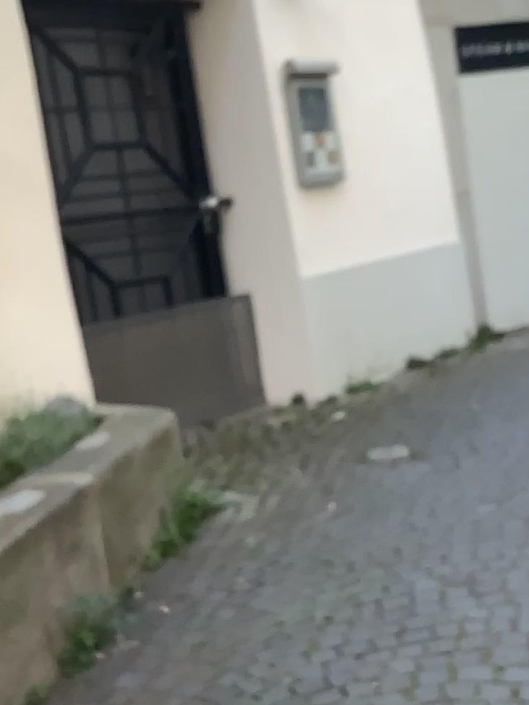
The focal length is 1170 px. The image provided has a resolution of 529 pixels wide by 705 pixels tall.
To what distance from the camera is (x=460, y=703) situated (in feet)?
8.35

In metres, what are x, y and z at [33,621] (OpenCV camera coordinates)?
(-0.58, 0.68, 2.91)

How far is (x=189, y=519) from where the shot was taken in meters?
3.93

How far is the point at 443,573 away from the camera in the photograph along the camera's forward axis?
11.0ft

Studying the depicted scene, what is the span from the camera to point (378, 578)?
11.1ft

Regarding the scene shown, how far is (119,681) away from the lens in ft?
9.50

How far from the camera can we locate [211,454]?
488 cm

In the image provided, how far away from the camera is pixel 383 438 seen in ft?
16.1

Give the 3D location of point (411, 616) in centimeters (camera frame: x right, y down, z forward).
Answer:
(39, 70, 306)

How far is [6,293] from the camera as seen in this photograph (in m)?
4.42

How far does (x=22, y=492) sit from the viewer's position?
3.21 metres
